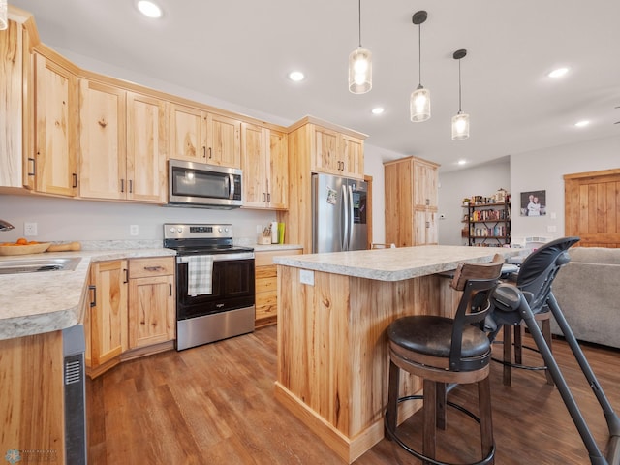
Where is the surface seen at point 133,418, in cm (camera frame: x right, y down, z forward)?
(-102, 108, 158)

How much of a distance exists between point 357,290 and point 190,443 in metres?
1.17

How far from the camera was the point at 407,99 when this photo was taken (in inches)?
138

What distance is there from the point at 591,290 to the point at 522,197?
418 centimetres

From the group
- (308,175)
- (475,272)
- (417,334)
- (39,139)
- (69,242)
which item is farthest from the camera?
(308,175)

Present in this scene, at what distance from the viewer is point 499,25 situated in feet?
7.41

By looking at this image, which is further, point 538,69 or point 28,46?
point 538,69

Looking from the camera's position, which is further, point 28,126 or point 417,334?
point 28,126

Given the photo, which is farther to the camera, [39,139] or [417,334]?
[39,139]

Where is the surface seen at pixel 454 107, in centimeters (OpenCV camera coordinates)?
(198, -171, 373)

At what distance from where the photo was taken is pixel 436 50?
2.56m

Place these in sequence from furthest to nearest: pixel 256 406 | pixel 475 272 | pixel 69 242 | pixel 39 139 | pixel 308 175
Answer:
pixel 308 175, pixel 69 242, pixel 39 139, pixel 256 406, pixel 475 272

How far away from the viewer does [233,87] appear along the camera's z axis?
3166 millimetres

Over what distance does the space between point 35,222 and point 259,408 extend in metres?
2.46

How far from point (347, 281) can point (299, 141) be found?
2626mm

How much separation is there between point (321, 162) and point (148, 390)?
2.83 meters

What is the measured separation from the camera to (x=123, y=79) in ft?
8.39

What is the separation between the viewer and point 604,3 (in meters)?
2.04

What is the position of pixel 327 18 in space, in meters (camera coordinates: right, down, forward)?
(0.14, -1.69, 2.16)

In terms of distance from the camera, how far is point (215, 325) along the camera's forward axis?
2674mm

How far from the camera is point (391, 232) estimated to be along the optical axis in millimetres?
5484

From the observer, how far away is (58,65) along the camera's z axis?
2.14m

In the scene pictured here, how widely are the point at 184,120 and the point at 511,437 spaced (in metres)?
3.52
